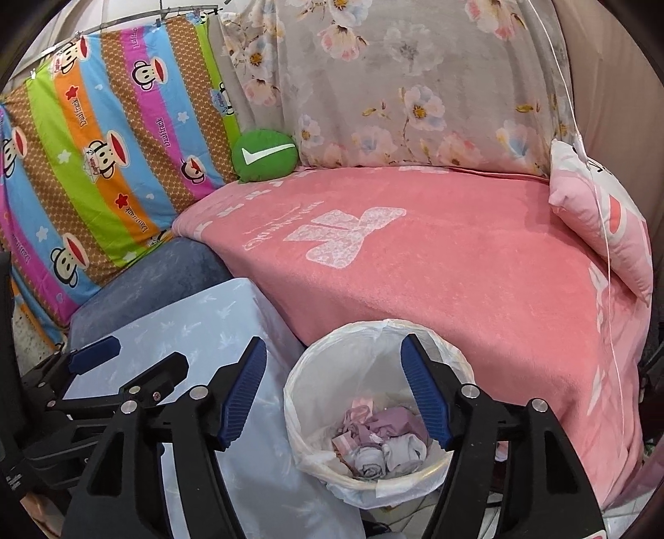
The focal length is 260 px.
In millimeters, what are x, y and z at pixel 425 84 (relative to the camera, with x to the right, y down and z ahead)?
(305, -645, 631)

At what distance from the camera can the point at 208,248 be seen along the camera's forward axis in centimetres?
86.1

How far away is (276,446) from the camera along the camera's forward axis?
0.871ft

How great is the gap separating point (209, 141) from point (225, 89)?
0.313 m

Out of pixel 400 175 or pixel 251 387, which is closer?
pixel 251 387

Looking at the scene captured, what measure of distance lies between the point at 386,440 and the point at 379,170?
0.897 m

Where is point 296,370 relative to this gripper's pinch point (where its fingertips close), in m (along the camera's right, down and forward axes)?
(-0.054, 0.091, 0.211)

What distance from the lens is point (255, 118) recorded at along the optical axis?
1.144m

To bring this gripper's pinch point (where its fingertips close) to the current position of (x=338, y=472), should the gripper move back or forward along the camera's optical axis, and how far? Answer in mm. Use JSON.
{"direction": "forward", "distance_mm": 97}

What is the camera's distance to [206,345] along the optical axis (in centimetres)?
43.8

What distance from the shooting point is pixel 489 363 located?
0.948 ft

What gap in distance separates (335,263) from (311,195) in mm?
455

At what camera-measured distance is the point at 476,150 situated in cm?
69.2

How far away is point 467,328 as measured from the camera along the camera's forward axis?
0.313m

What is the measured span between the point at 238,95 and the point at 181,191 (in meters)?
0.590

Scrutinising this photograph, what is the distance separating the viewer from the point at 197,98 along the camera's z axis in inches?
35.07

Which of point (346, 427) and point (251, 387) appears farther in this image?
point (346, 427)

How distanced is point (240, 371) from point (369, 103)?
1020 mm

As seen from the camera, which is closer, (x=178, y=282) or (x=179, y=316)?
(x=179, y=316)

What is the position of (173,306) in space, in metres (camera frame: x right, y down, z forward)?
(-0.412, 0.071, 0.566)

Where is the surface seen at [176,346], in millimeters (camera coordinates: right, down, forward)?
(-325, 139, 446)

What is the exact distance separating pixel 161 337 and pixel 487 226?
0.764m

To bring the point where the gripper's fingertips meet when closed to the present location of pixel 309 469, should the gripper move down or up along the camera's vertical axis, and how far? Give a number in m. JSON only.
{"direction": "down", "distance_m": 0.173}

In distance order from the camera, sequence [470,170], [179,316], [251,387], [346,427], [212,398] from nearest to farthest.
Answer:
1. [212,398]
2. [251,387]
3. [346,427]
4. [179,316]
5. [470,170]

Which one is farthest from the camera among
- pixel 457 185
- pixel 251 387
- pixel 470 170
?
pixel 470 170

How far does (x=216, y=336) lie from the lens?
0.451m

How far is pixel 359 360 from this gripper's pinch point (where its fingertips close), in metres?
0.306
